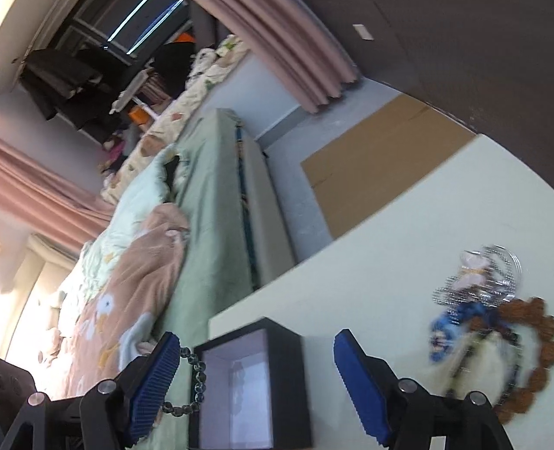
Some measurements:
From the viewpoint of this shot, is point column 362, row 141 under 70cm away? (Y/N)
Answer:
N.
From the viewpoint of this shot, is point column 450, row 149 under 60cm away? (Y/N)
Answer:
N.
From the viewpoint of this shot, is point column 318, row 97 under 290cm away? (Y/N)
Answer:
Y.
